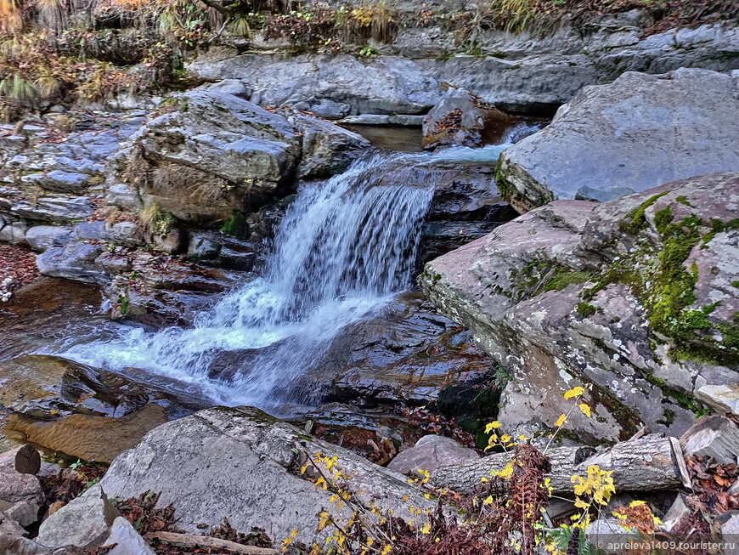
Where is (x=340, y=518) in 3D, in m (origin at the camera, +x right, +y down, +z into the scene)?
(-0.17, 1.42, 2.61)

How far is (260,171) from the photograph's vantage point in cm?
755

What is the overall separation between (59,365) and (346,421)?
145 inches

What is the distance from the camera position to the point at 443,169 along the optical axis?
738 centimetres

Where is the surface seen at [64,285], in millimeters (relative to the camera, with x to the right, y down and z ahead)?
(-5511, 153, 7984)

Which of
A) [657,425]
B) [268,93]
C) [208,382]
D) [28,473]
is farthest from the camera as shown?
[268,93]

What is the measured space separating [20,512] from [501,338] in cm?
370

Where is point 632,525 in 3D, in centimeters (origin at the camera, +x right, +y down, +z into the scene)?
(101, 96, 170)

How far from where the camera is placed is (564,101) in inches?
364

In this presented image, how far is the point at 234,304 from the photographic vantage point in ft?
23.2

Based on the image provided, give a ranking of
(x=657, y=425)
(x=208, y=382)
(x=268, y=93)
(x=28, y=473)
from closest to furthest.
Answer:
(x=657, y=425)
(x=28, y=473)
(x=208, y=382)
(x=268, y=93)

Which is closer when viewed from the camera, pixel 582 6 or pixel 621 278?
pixel 621 278

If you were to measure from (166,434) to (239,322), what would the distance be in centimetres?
346

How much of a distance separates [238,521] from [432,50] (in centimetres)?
1127

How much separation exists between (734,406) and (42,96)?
14.0 m

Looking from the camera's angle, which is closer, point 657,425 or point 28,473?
point 657,425

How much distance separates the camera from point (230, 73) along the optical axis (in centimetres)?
1180

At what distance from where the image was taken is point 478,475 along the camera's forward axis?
2715 mm

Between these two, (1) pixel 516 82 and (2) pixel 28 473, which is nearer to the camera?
(2) pixel 28 473

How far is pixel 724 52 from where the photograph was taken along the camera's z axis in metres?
7.83

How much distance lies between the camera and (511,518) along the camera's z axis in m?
1.79

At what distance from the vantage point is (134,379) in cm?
564

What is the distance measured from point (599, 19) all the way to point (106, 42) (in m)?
12.7
